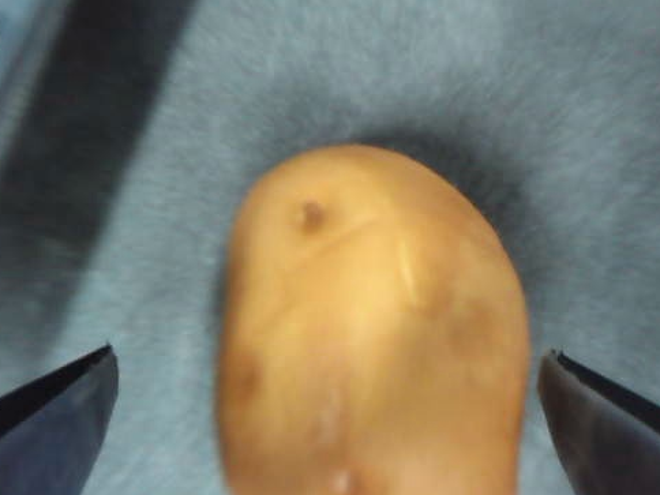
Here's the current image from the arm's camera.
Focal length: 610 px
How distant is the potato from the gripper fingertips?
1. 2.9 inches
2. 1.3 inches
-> 2.
